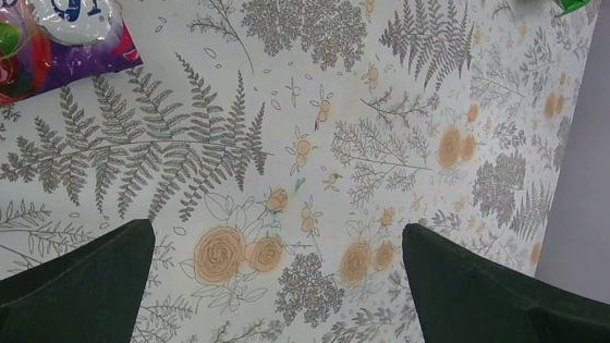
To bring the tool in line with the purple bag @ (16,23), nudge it left.
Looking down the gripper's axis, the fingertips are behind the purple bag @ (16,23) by 7.2 centimetres.
